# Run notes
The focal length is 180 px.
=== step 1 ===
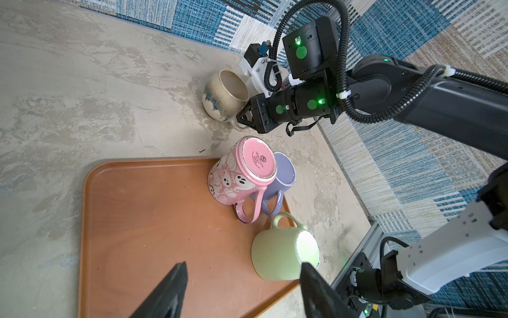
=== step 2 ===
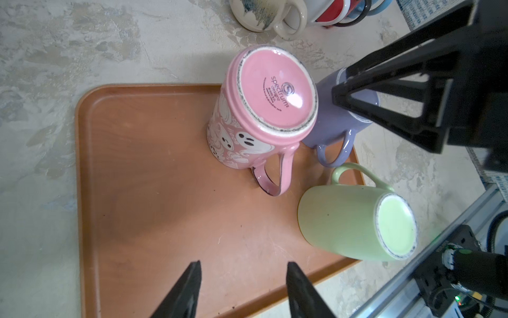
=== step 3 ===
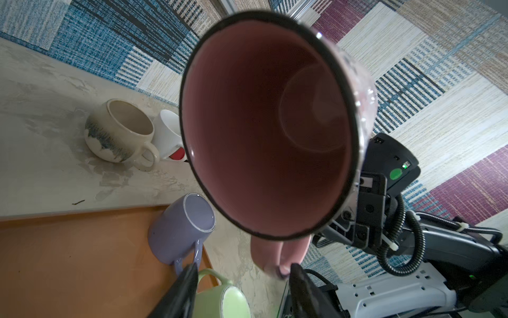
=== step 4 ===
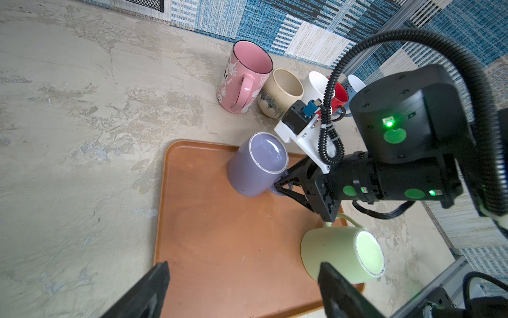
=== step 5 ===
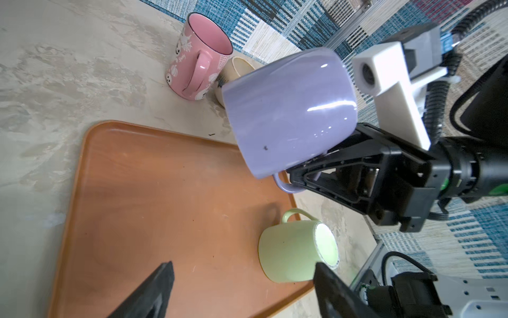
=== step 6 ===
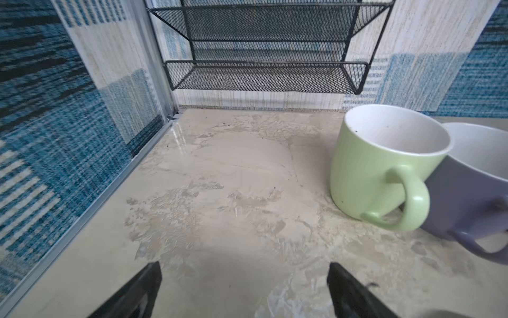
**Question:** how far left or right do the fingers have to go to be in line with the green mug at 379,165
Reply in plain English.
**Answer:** 11.6cm right, approximately.

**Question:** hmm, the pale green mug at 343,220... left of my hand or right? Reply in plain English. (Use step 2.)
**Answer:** Right, as far as I can tell.

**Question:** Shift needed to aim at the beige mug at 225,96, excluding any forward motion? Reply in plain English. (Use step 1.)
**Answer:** The offset is 3.3cm left and 2.1cm up.

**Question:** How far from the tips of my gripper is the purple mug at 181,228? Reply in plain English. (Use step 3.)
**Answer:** My estimate: 21.9cm.

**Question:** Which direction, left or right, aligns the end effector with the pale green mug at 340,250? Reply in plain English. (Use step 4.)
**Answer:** Right, that's it.

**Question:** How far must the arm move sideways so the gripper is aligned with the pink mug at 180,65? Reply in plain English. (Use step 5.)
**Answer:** Best guess: 10.6cm left.

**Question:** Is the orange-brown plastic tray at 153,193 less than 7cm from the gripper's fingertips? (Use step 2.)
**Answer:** no

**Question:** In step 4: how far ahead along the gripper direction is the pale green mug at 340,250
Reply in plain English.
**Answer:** That'd be 11.1cm.

